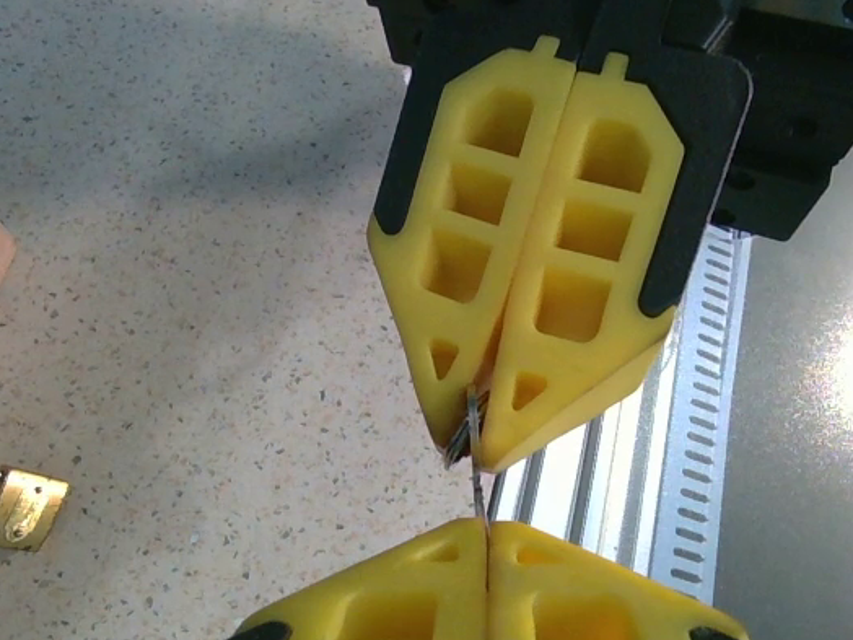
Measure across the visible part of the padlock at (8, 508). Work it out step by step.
True size ≈ 3.0 cm
Endpoints: (3, 547), (14, 470)
Size in pixels = √((14 - 3)² + (547 - 470)²) = 78 px
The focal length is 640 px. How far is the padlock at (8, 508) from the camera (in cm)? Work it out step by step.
Distance from the camera = focal length × true size / size in pixels = 640 × 3.0 / 78 = 24.6 cm
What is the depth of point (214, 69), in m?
0.367
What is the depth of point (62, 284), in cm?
30.3
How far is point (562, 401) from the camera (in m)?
0.097
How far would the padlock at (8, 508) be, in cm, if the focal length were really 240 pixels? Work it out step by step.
Distance from the camera = focal length × true size / size in pixels = 240 × 3.0 / 78 = 9.2 cm
